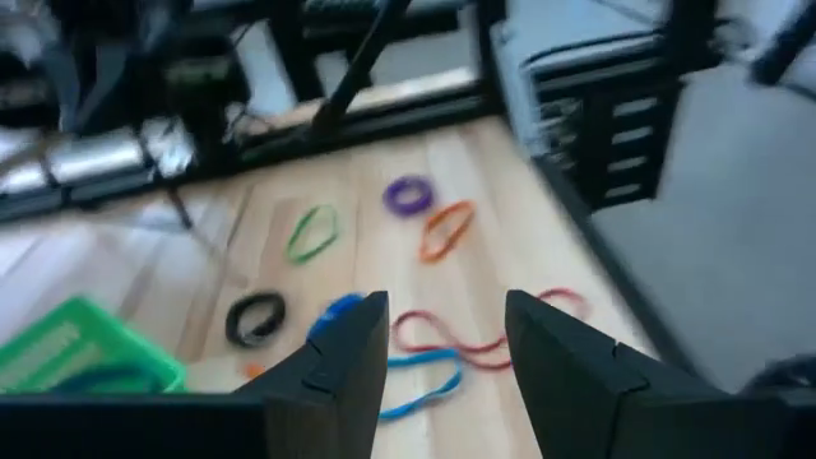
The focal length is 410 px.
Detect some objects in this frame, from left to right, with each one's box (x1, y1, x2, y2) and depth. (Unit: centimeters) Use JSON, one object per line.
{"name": "green plastic basket", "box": [0, 297, 185, 394], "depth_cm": 30.2}
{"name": "black ring", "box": [226, 291, 286, 348], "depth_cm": 32.6}
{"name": "blue rubber band", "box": [379, 349, 463, 421], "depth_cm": 26.1}
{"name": "purple ring", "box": [382, 176, 433, 217], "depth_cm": 41.5}
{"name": "red rubber band", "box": [391, 287, 592, 371], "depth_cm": 27.9}
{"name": "orange rubber band", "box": [419, 200, 476, 263], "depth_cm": 36.1}

